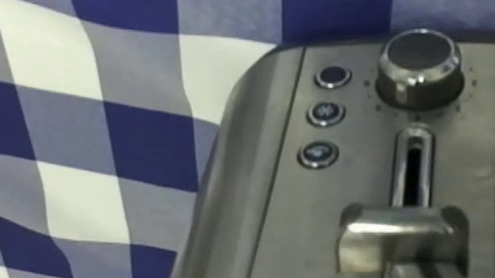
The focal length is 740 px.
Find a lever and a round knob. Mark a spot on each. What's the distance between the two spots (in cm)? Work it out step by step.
Lever: at (399, 237), depth ≈ 16.7 cm
Round knob: at (420, 69), depth ≈ 21.2 cm
Gap across the image ≈ 5.0 cm
Depth gap = 21.2 - 16.7 = 4.5 cm
Total distance = √(gap across the image² + depth gap²) = √(5.0² + 4.5²) = 6.7 cm
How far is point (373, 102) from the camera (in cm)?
22.2
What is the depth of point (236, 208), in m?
0.202
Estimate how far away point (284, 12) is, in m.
0.275
